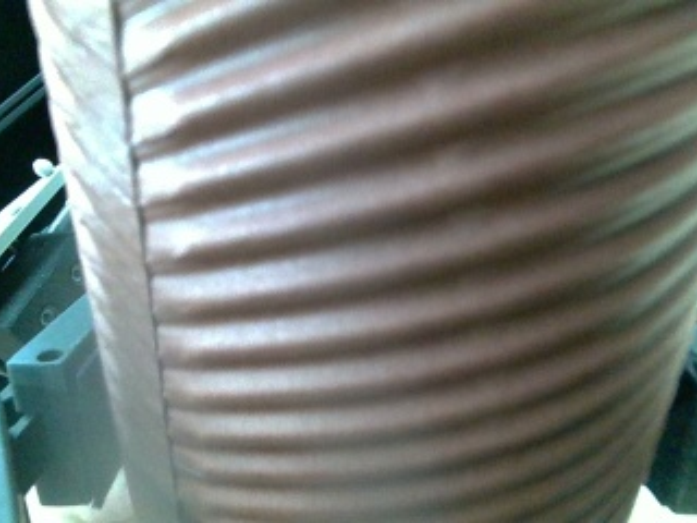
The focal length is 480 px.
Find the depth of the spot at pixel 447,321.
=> about 2.0in
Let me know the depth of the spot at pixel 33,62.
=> about 39.8in
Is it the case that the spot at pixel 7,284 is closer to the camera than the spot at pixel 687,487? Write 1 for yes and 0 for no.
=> 0
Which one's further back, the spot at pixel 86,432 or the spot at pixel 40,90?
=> the spot at pixel 40,90
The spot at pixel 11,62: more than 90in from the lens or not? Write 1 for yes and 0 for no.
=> 0
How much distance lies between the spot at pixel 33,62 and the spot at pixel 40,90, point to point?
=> about 2.6in
